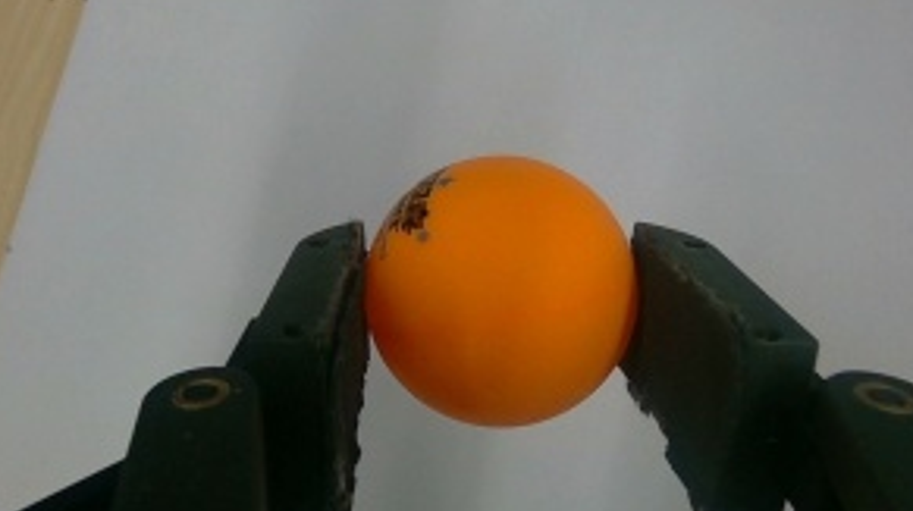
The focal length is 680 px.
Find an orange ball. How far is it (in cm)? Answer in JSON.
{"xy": [500, 289], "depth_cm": 7.7}
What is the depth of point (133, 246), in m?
0.274
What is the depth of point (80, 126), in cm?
29.2
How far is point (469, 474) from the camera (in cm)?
22.6
